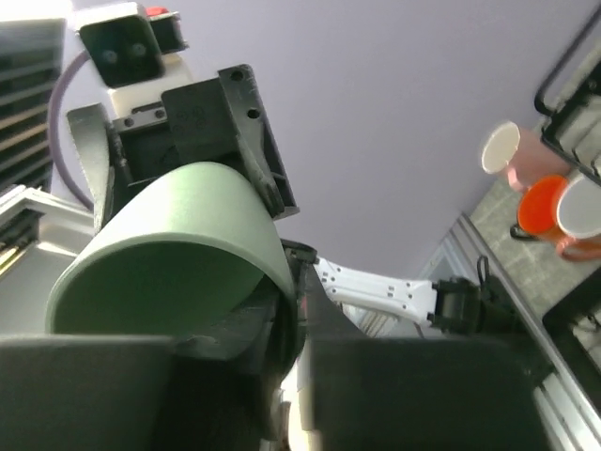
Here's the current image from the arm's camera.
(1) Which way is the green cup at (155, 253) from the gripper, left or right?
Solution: Left.
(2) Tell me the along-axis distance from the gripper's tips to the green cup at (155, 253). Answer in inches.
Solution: 0.3 in.
